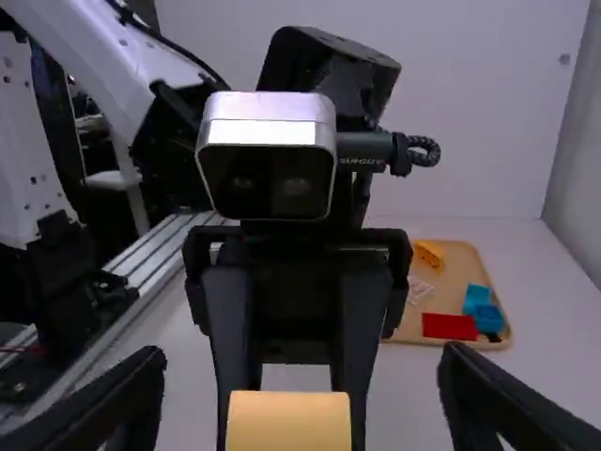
From the wrist cam's viewpoint, getting the tool on the yellow block at (289, 424) means going down.
